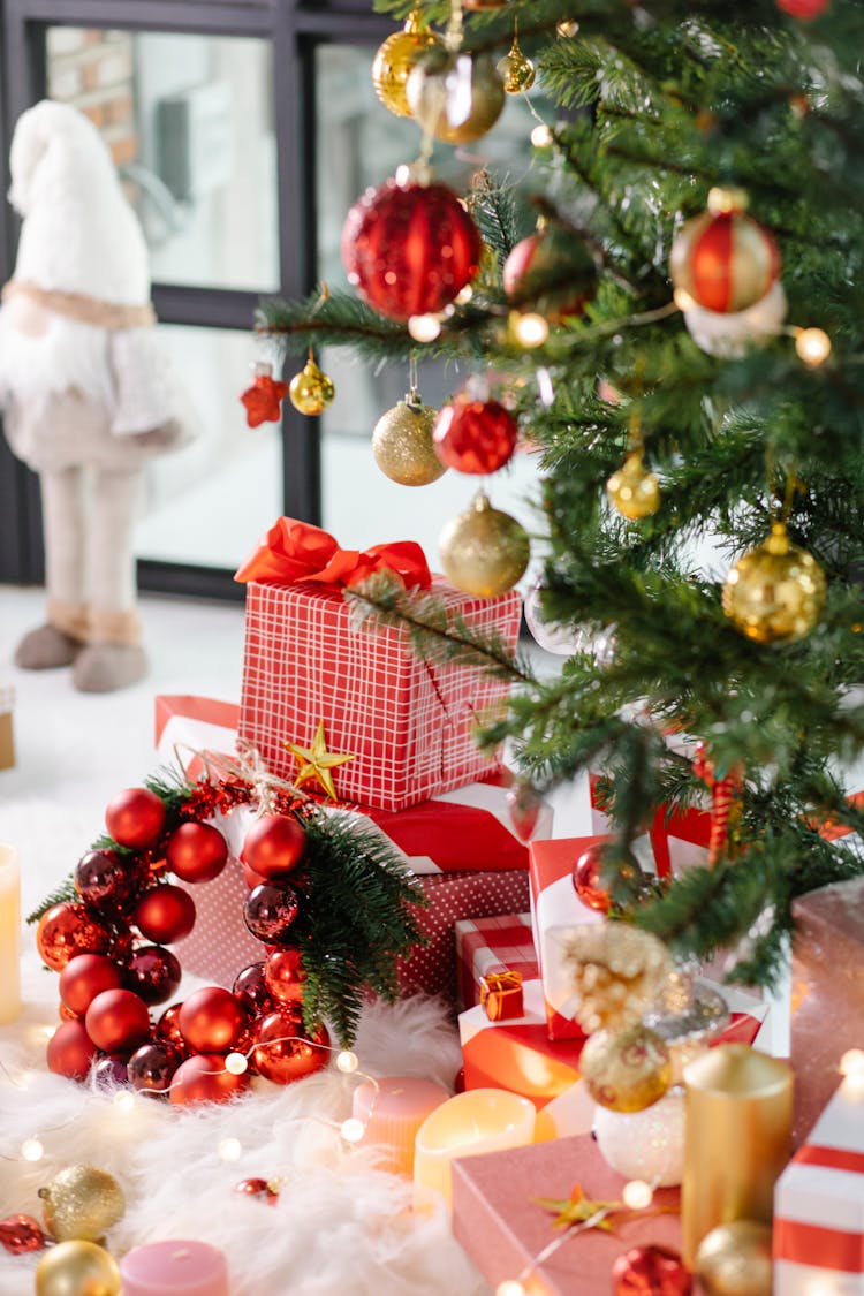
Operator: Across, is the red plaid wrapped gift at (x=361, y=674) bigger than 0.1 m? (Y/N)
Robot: Y
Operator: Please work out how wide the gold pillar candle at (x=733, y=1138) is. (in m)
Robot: 0.07 m
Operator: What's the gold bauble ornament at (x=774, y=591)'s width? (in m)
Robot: 0.06 m
